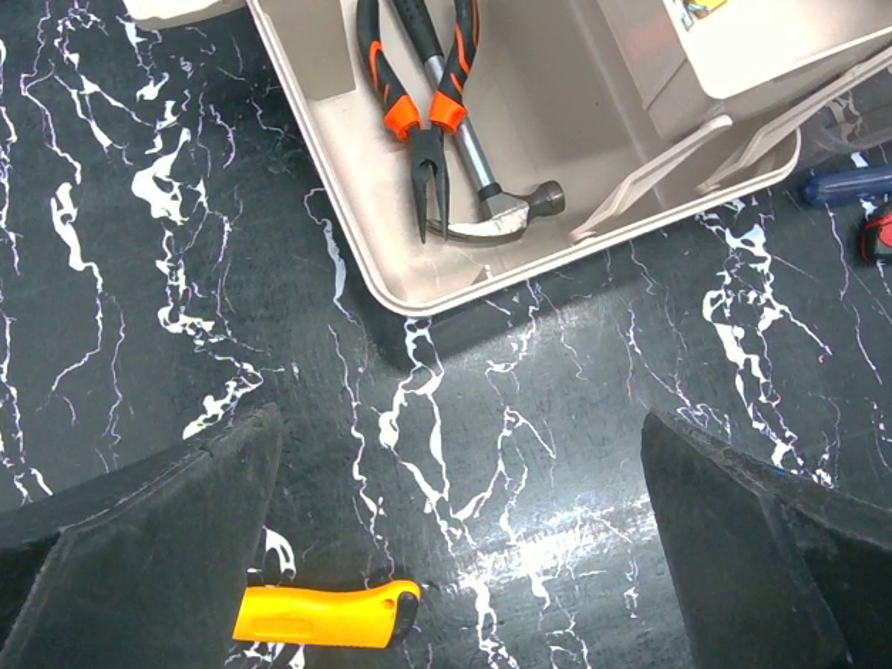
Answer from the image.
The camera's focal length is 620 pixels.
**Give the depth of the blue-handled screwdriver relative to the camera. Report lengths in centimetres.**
39.2 cm

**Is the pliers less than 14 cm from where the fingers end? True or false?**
False

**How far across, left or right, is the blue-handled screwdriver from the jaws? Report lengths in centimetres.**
23.7 cm to the right

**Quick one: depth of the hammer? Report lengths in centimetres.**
35.8 cm

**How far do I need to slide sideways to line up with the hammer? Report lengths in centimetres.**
2.7 cm to the right

